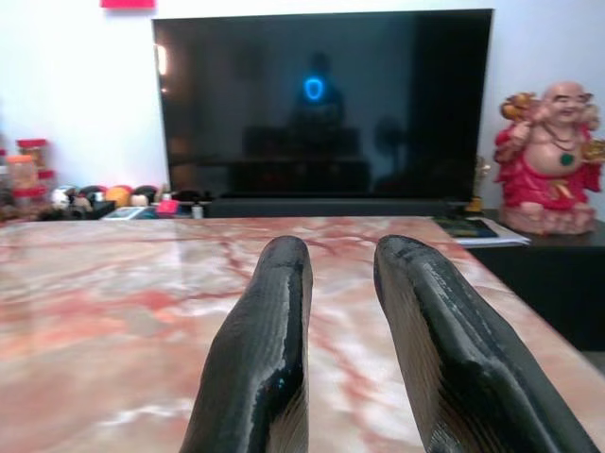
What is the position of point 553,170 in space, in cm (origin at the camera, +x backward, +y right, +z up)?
(-113.5, 74.8, 15.7)

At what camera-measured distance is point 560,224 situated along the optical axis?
1130 mm

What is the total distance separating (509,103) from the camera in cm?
119.9

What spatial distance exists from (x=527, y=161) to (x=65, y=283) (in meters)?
1.229

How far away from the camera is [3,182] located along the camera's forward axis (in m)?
1.362

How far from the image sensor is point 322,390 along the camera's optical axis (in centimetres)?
28.5

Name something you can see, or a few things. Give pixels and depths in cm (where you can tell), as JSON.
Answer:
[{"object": "dark television", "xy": [321, 105]}, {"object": "red laughing-Buddha statue", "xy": [553, 157], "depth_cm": 112.3}]

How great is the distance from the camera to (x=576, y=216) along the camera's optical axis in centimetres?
114.0

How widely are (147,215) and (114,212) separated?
11.4cm

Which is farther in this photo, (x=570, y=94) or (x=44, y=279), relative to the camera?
(x=570, y=94)

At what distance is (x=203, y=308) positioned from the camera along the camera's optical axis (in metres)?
0.412

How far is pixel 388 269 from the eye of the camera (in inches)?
3.51

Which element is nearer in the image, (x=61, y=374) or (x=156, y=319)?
(x=61, y=374)

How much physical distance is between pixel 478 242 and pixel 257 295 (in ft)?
3.421

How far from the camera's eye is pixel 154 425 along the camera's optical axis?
0.257m

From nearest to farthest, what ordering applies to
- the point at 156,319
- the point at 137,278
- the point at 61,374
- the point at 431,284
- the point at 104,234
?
the point at 431,284 → the point at 61,374 → the point at 156,319 → the point at 137,278 → the point at 104,234

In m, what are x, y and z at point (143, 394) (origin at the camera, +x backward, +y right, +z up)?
(-0.285, -0.120, -0.129)

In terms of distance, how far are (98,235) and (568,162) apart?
1.262m
